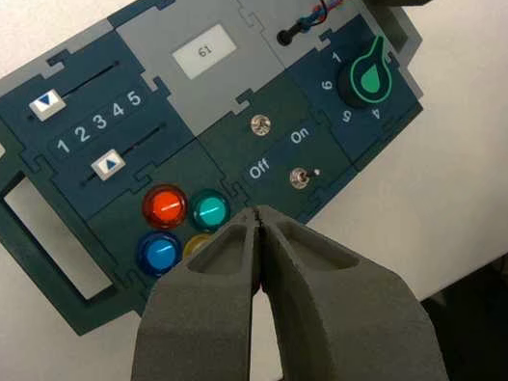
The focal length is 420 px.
Numbering them 1 and 2 from the right in this photo, which gets number 1, the display at (204, 56) or the bottom switch at (300, 176)?
the bottom switch
Suppose the green knob at (368, 80) is centered in the frame; which way should the camera turn to center the top switch at (262, 122) instead, right or left?
left
Slicing the image top to bottom at a point between the top switch at (262, 122) and the green knob at (368, 80), would the top switch at (262, 122) be in the right or left half?
left
For a person facing the camera, which one is on their left, the display at (204, 56) or the bottom switch at (300, 176)?
the bottom switch
